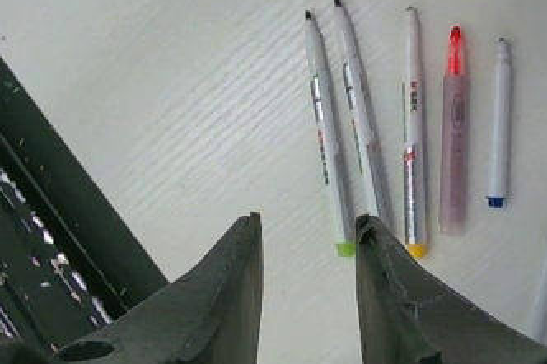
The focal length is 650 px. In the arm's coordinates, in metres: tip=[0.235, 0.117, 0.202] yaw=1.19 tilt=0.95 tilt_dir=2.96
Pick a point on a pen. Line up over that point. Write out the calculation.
Pen: pixel (313, 43)
Going straight down, the gripper lands at: (409, 199)
Gap right in the image ≈ -0.051 m
Gap up in the image ≈ 0.084 m
Image right, in the arm's axes = (cos(yaw), sin(yaw)) = (cos(1.19), sin(1.19)) = (0.372, 0.928)
Image up, in the arm's axes = (-sin(yaw), cos(yaw)) = (-0.928, 0.372)
Move = gap right * image right + gap up * image up = -0.051 * (0.372, 0.928) + 0.084 * (-0.928, 0.372) = (-0.097, -0.016) m
New position = tip + move = (0.235, 0.117) + (-0.097, -0.016) = (0.138, 0.101) m
Length of the move = sqrt((-0.097)^2 + (-0.016)^2) = 0.098 m
Lined up before the move (within 0.02 m)? 0.098 >= 0.02, so no
